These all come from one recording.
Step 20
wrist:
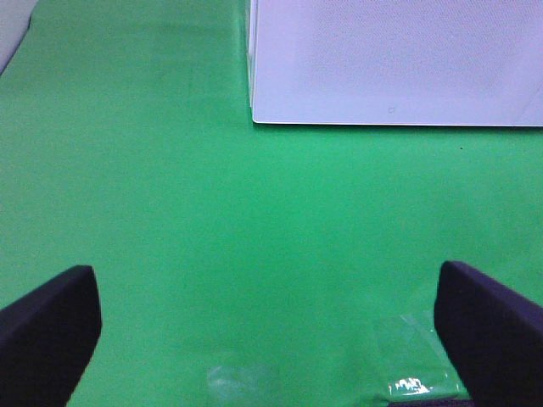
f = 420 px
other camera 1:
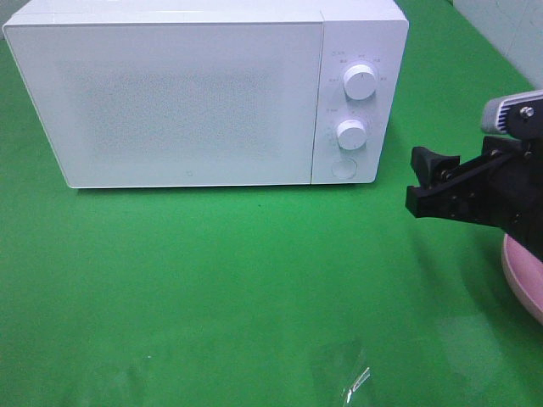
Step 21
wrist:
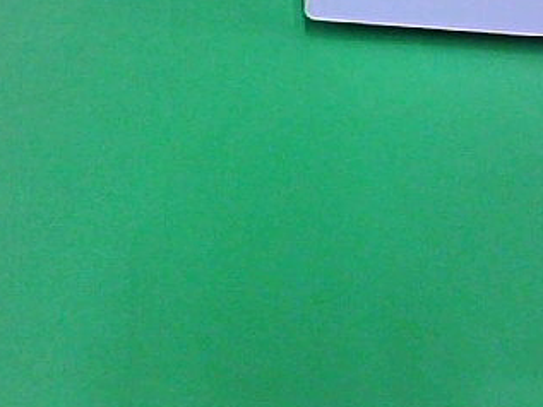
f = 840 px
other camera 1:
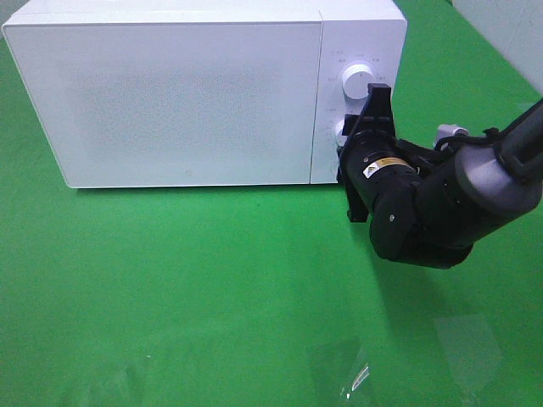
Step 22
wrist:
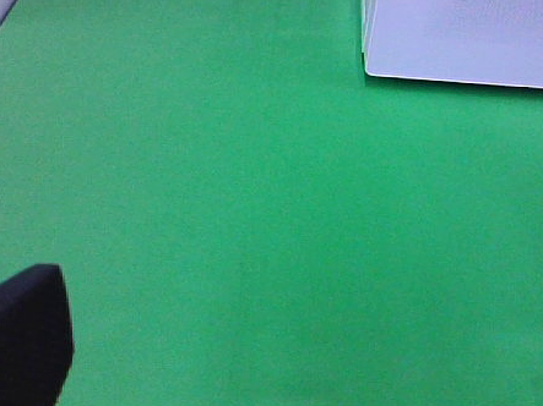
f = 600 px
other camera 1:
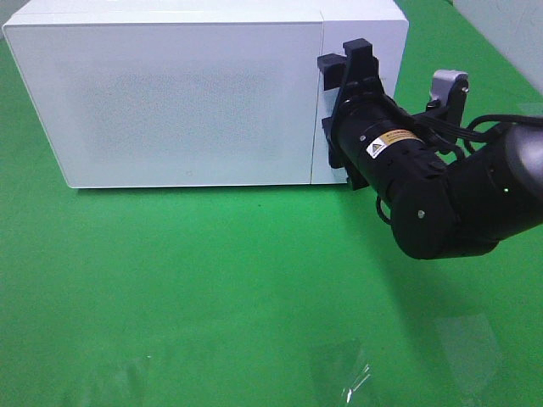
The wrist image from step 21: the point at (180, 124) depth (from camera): 488mm
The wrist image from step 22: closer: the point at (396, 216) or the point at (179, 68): the point at (396, 216)
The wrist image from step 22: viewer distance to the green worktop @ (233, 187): 469mm
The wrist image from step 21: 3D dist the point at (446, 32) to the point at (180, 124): 189mm
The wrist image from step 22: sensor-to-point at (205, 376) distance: 384mm
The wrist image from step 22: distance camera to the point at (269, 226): 447mm
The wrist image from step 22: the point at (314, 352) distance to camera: 390mm
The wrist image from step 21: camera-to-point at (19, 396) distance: 387mm
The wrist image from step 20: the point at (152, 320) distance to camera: 382mm
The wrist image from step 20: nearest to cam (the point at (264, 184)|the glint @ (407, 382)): the glint @ (407, 382)
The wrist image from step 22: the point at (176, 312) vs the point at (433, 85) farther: the point at (433, 85)
